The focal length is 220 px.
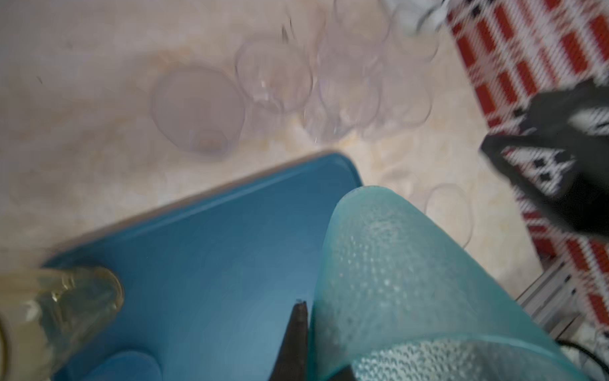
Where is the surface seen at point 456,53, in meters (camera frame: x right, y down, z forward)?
(0.319, -0.270, 0.461)

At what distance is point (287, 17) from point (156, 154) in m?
0.264

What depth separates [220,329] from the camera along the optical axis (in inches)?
10.39

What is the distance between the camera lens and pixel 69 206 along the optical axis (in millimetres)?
237

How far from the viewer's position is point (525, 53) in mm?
437

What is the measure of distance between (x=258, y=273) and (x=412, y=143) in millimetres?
323

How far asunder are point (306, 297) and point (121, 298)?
0.202m

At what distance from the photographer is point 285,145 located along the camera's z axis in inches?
12.51

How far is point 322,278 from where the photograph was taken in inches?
4.12

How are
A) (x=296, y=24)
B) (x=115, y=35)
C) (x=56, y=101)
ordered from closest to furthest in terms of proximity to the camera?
(x=56, y=101), (x=115, y=35), (x=296, y=24)

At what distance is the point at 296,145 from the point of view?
0.323 m

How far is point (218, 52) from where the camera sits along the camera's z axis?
0.995ft

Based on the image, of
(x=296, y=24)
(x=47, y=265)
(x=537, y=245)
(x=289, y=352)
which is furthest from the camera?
(x=537, y=245)

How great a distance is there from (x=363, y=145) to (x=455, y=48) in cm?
32.6

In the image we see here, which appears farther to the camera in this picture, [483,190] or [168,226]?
[483,190]

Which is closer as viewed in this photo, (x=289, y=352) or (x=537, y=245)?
(x=289, y=352)

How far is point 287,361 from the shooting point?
65 mm

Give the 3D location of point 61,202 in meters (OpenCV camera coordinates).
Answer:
(-0.248, 0.011, 0.236)

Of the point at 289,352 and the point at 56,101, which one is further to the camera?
the point at 56,101

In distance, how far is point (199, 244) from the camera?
0.267 m

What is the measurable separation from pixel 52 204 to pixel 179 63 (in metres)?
0.198

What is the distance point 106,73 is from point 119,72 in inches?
0.49

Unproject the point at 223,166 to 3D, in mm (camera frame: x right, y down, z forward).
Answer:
(-103, -29, 288)
